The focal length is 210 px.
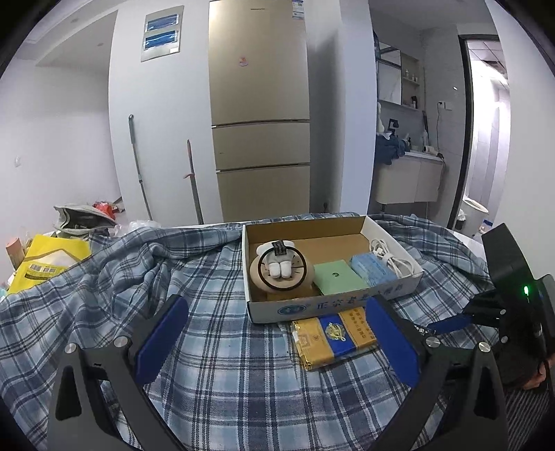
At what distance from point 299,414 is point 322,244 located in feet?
0.938

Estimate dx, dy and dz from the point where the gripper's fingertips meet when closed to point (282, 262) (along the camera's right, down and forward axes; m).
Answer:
(0.007, -0.002, 0.116)

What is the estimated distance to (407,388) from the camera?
0.139 m

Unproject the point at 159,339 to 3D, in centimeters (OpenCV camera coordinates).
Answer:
(-4.9, 4.4, 7.1)

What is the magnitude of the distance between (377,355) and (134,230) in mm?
431

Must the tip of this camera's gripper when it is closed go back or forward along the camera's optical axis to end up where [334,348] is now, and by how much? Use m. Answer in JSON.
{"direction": "forward", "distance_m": 0.049}

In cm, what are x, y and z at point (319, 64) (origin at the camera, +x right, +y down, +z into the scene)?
(31.9, -127.6, 120.1)

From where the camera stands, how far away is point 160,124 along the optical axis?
1263mm

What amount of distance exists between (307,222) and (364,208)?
122.0 cm

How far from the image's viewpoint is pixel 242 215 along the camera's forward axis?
4.001 feet

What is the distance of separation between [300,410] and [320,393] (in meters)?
0.024

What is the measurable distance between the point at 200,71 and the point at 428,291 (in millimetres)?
1732

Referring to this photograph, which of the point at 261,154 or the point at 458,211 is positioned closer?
the point at 261,154

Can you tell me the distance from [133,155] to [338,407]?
1.837 m

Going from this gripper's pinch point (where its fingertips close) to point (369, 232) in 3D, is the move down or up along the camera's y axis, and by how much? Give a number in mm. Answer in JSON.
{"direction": "up", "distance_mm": 37}

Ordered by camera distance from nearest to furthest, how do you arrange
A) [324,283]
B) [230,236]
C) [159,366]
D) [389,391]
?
1. [159,366]
2. [389,391]
3. [324,283]
4. [230,236]

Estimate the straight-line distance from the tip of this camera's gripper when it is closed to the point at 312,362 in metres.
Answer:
0.096

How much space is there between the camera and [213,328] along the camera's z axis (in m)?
0.227

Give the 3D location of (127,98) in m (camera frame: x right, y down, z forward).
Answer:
(-1.158, -1.047, 1.082)

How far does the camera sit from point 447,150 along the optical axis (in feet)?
4.573

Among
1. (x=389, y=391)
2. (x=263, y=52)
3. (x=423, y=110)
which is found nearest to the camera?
(x=389, y=391)

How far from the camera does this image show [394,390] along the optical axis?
0.141 m

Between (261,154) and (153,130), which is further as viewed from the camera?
(153,130)

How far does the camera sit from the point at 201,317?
0.788 ft

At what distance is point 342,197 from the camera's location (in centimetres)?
136.5

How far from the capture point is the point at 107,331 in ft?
0.623

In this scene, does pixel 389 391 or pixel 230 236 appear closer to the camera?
pixel 389 391
